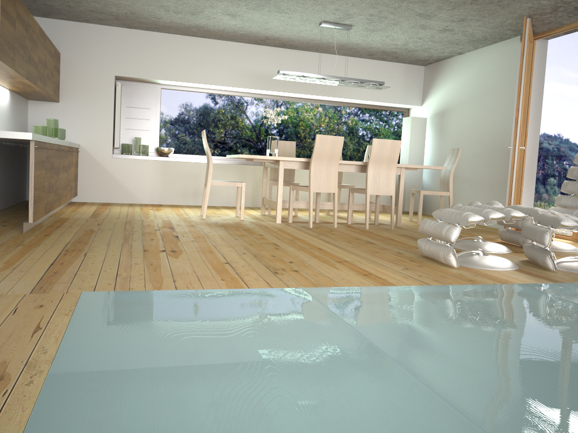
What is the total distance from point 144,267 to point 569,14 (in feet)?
16.9

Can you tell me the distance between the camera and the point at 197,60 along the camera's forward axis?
287 inches

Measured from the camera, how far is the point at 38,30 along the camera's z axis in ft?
17.2

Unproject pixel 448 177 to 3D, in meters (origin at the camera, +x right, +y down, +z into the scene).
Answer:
(2.09, -0.32, 6.57)

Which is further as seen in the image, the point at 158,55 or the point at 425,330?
the point at 158,55

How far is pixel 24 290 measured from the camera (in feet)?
7.73

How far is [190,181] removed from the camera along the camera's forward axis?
7392 mm

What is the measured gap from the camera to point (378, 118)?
341 inches

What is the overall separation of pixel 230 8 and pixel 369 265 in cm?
379

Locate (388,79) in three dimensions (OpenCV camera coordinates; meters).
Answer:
(1.63, -1.99, 8.18)

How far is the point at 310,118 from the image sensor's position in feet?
27.2

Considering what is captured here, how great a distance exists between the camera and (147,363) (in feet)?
5.22

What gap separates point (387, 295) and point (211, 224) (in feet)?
9.62

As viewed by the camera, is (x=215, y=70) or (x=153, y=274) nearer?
(x=153, y=274)

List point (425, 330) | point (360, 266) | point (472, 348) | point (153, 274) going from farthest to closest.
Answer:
point (360, 266) → point (153, 274) → point (425, 330) → point (472, 348)

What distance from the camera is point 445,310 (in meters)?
2.42

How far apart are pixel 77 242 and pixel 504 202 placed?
5126 mm

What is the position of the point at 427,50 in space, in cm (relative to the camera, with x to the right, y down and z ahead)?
(201, -220, 727)

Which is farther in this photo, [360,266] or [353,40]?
[353,40]

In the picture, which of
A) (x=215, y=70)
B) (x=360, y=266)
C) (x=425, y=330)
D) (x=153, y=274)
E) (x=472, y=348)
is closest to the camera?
(x=472, y=348)

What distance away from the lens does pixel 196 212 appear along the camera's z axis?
6.45m

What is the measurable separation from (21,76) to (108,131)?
240cm

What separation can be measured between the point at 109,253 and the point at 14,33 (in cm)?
230
